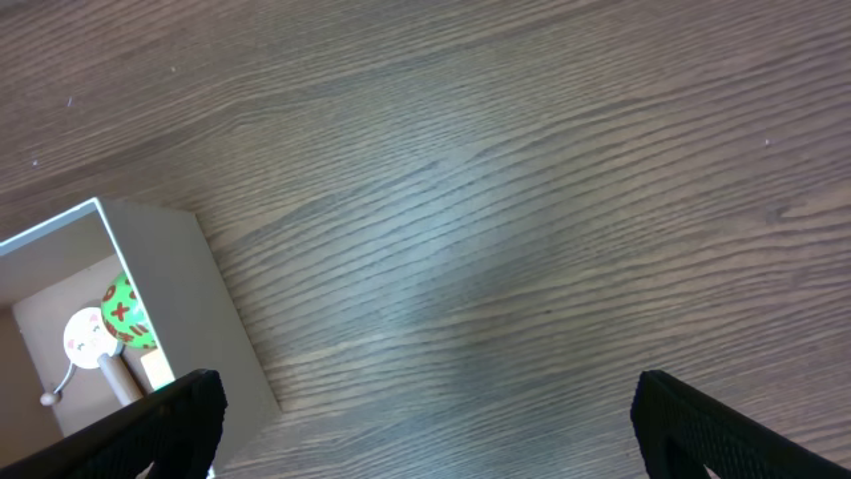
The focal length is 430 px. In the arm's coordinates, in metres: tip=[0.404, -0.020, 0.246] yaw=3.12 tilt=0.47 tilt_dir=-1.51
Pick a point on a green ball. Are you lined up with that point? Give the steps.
Green ball: at (125, 319)
Going straight down, the gripper lands at: (437, 293)
Offset right in the image ≈ -0.217 m
Offset up in the image ≈ -0.016 m
Image right, in the arm's axes = (cos(yaw), sin(yaw)) = (cos(3.12), sin(3.12)) = (-1.000, 0.022)
Image up, in the arm's axes = (-sin(yaw), cos(yaw)) = (-0.022, -1.000)
Move = offset right × image right + offset up × image up = -0.217 × (-1.000, 0.022) + (-0.016) × (-0.022, -1.000) = (0.217, 0.011) m
New position = tip + move = (0.404, -0.020) + (0.217, 0.011) = (0.621, -0.009) m
Length of the move = √(0.217² + 0.011²) = 0.217 m
Lined up (within 0.02 m)? 0.217 ≥ 0.02, so no
